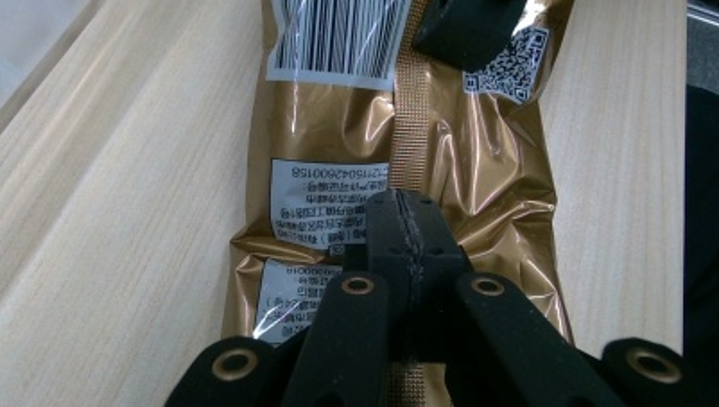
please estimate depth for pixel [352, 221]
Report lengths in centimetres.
9.1 centimetres
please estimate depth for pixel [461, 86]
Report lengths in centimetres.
9.8 centimetres
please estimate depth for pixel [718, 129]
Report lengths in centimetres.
22.7 centimetres
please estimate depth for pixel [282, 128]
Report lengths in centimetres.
8.9 centimetres
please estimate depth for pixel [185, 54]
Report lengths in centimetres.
13.5 centimetres
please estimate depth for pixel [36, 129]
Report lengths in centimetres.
12.1 centimetres
